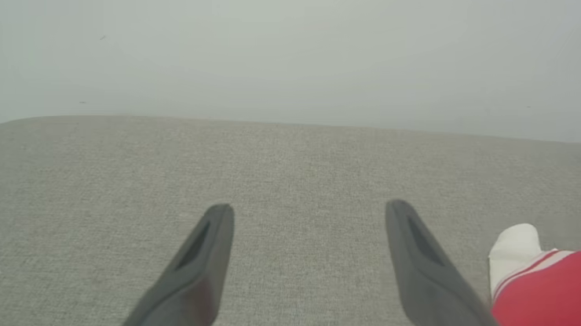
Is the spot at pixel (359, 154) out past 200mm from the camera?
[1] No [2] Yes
[2] Yes
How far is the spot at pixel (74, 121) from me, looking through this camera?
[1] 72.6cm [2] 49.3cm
[2] 49.3cm
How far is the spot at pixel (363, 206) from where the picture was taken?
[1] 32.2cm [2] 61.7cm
[1] 32.2cm
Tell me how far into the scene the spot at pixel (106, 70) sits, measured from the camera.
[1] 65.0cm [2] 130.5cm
[1] 65.0cm
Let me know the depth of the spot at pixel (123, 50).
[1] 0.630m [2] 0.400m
[1] 0.630m
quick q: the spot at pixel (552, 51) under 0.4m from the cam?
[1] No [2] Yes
[1] No
